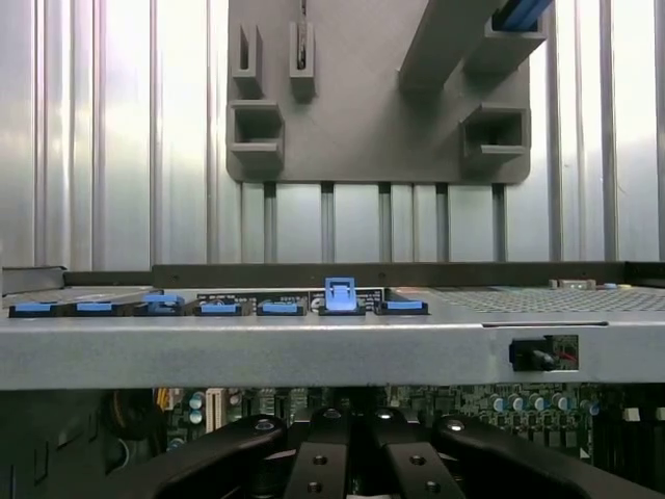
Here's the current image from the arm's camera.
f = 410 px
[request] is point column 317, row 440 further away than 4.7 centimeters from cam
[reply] Yes
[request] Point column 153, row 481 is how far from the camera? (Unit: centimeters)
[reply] 7.7
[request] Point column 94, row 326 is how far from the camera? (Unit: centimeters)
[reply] 11.3
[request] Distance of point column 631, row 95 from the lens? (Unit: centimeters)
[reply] 28.9
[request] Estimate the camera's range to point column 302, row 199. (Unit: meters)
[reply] 0.284
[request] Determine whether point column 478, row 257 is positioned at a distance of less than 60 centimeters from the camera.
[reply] Yes
